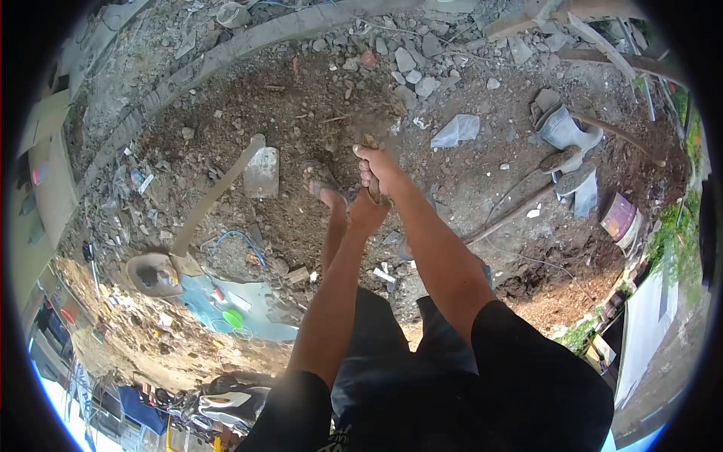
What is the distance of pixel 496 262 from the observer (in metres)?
1.19

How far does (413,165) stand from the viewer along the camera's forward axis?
0.91m

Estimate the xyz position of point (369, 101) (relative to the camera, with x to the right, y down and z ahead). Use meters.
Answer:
(0.017, -0.470, 0.741)

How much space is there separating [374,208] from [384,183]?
2.13 inches

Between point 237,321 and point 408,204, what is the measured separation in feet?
4.63

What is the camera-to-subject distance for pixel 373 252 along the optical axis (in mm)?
1093

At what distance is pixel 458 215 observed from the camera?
1.02 metres

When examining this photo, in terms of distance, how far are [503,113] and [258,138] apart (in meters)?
1.03

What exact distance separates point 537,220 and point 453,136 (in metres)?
0.69

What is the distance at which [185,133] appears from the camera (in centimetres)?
74.8

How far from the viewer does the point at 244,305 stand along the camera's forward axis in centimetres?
125.9

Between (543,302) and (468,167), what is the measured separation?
1.35 m

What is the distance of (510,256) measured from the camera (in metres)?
1.13

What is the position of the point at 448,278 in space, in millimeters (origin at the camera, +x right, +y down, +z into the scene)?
(130, 71, 336)

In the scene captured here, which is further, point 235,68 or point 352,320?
point 235,68

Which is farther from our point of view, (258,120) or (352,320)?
(258,120)

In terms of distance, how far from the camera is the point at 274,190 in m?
0.92

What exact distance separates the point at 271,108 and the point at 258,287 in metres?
0.92

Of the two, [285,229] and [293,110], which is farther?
[285,229]

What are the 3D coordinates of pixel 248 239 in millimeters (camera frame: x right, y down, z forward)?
(-537, 34, 982)

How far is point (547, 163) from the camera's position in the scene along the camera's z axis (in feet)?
2.64
